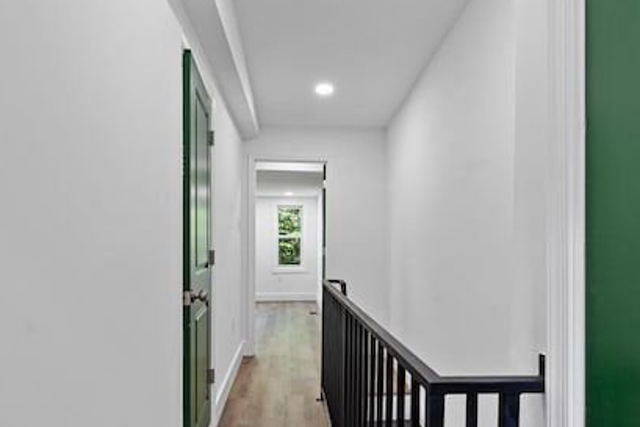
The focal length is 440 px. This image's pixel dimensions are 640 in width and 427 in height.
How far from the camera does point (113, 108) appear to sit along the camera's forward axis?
1.31 metres

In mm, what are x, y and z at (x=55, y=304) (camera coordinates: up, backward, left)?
(-204, -950, 587)

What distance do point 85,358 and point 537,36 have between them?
1337mm

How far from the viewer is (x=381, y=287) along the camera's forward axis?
193 inches

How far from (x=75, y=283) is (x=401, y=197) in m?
3.42

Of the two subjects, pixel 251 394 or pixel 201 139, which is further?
pixel 251 394

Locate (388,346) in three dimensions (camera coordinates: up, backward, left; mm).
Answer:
(-395, -1259, -202)

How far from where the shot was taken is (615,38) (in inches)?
30.1

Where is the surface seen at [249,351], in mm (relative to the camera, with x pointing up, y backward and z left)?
(-1532, -4707, 779)

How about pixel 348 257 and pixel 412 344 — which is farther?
pixel 348 257

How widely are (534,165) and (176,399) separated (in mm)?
1729

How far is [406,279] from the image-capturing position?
3.89 m

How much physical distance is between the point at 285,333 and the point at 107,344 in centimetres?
518

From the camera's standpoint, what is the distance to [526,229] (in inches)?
41.0

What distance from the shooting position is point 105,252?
4.04 feet

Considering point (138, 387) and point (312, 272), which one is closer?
point (138, 387)

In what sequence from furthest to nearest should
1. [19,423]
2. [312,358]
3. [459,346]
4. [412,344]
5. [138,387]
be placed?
[312,358]
[412,344]
[459,346]
[138,387]
[19,423]

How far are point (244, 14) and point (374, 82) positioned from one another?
4.50 feet

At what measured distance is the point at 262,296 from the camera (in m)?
10.1

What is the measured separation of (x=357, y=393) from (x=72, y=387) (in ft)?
3.60

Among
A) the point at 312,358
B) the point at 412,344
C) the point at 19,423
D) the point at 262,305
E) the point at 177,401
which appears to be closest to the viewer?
the point at 19,423

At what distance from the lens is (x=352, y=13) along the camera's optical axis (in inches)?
105

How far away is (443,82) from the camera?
2.96m
